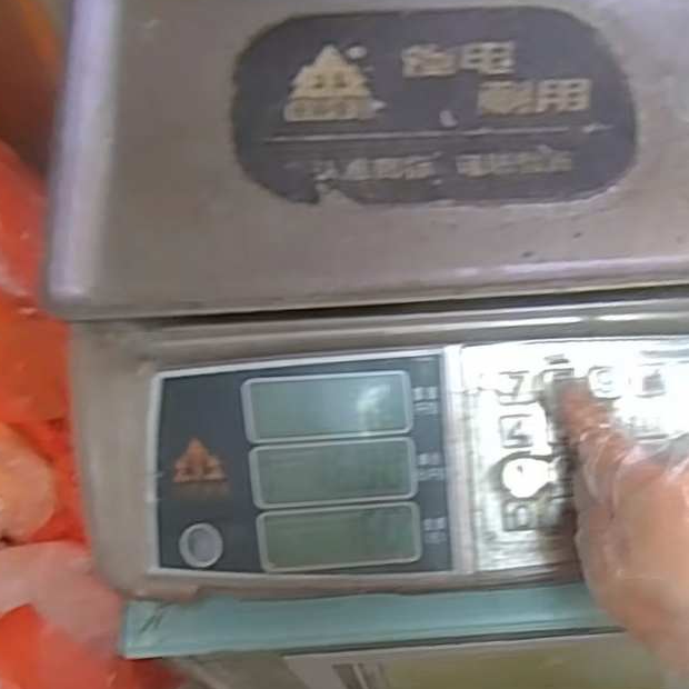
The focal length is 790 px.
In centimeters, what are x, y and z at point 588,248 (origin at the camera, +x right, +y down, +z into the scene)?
(10.9, -3.9, 35.5)

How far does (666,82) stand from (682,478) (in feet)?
0.71

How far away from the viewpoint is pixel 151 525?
0.36m

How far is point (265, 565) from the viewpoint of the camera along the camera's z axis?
1.179ft

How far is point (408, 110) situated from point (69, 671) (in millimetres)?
341

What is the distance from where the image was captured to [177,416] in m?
0.37

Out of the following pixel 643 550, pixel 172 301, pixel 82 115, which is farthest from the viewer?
pixel 82 115

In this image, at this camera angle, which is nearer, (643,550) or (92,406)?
(643,550)

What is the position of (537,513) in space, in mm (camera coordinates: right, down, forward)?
(89, 78, 350)

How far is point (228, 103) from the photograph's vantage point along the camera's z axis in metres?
0.42

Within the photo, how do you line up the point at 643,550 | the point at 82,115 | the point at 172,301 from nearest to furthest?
the point at 643,550
the point at 172,301
the point at 82,115

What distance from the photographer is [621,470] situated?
29.4cm

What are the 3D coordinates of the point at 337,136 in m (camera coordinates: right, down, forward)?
(0.001, -0.089, 0.405)

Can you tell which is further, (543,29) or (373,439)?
(543,29)

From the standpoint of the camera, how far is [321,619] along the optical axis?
1.222 feet

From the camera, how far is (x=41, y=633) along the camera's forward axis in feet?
1.47

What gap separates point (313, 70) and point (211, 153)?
0.07 m

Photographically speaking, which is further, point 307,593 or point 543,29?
point 543,29

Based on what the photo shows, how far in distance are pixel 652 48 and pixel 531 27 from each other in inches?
2.41

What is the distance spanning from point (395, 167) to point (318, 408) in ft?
0.38

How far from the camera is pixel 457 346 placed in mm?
362

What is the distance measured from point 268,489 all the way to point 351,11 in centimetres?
24.3

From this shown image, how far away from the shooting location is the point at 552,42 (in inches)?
16.85
